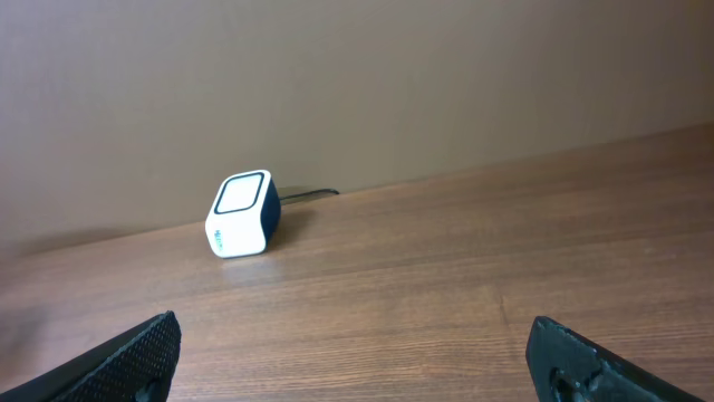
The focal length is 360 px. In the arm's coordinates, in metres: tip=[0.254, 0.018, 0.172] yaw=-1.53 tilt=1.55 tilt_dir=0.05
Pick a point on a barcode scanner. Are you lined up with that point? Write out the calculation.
Barcode scanner: at (242, 214)
Spot straight below the gripper: below the image
Gap right in the image ≈ -0.196 m
Gap up in the image ≈ 0.380 m
Image right, in the arm's axes = (cos(yaw), sin(yaw)) = (cos(-1.53), sin(-1.53)) = (0.041, -0.999)
Image up, in the arm's axes = (-sin(yaw), cos(yaw)) = (0.999, 0.041)
Move = gap right × image right + gap up × image up = -0.196 × (0.041, -0.999) + 0.380 × (0.999, 0.041) = (0.372, 0.211) m
Target = tip + move = (0.254, 0.018) + (0.372, 0.211) = (0.626, 0.229) m
Distance to move = √(0.372² + 0.211²) = 0.428 m
Lined up (within 0.02 m)? 0.428 ≥ 0.02, so no
